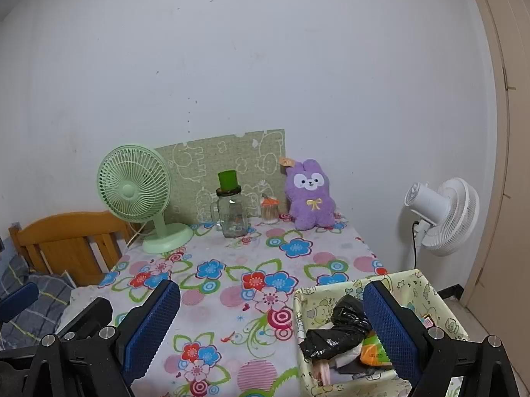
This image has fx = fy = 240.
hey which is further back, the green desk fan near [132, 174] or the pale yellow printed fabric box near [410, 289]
The green desk fan
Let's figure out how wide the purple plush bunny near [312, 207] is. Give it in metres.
Around 0.119 m
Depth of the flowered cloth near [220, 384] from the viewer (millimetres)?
Around 271 mm
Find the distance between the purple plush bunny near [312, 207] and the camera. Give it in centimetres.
Around 66.4 cm
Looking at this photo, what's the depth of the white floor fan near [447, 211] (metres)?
Around 0.637 m
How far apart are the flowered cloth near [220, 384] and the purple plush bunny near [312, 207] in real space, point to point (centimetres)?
Around 51.0 cm
